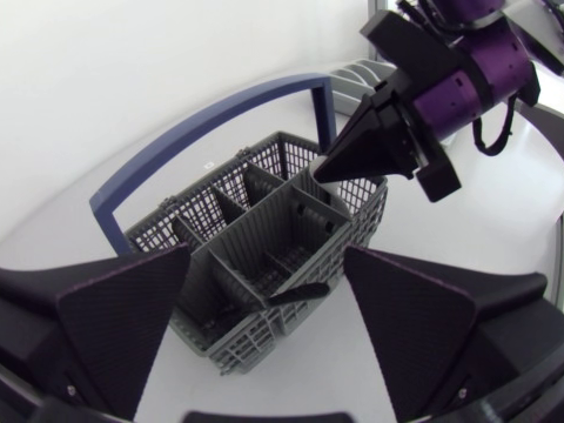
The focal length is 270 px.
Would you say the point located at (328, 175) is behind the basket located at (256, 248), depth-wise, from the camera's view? nope
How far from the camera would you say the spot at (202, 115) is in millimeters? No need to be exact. Around 153 mm.
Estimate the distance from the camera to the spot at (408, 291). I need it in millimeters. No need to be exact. Roughly 67 mm from the viewpoint.
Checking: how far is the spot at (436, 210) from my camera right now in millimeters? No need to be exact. About 352 mm.
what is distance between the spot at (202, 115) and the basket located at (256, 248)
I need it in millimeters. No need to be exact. About 146 mm.
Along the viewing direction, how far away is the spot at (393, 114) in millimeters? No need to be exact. Around 156 mm.
